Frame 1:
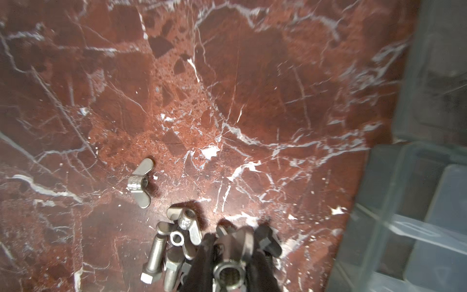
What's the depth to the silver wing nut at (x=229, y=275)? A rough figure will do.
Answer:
approx. 69 millimeters
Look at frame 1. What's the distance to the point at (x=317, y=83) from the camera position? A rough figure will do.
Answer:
approx. 175 millimeters
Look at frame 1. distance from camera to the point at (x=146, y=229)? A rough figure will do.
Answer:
approx. 218 millimeters
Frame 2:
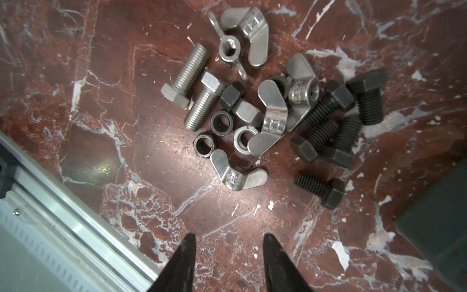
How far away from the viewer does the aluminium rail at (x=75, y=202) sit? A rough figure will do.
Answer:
approx. 216 millimeters
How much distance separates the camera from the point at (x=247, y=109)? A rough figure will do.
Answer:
approx. 125 millimeters
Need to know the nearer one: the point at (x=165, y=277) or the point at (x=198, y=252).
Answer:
the point at (x=165, y=277)
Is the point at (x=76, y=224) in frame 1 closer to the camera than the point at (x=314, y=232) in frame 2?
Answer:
nope
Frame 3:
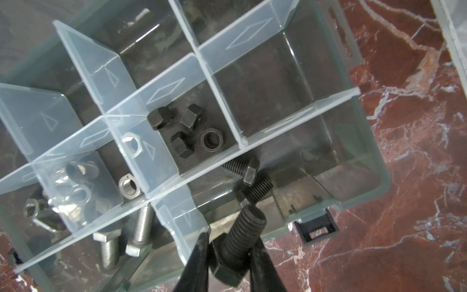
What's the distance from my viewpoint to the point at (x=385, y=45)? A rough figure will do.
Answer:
approx. 136 millimeters
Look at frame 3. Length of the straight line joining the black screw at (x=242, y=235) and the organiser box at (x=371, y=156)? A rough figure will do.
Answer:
approx. 98 millimeters
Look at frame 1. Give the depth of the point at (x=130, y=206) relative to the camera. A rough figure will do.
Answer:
approx. 218 millimeters
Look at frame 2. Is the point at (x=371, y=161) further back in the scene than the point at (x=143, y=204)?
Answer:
nope
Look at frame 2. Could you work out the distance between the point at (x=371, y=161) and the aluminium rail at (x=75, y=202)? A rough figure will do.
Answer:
approx. 333 millimeters
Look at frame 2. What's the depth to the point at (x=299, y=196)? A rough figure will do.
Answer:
approx. 150 millimeters
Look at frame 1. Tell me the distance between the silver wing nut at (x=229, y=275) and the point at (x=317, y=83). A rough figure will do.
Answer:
approx. 182 millimeters
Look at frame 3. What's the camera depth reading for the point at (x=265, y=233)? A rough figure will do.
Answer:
approx. 122 millimeters
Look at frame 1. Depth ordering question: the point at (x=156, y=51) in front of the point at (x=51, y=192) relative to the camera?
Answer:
yep
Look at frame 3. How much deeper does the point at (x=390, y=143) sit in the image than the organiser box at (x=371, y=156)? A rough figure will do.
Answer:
approx. 39 millimeters
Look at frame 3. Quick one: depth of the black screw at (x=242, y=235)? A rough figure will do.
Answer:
approx. 79 millimeters
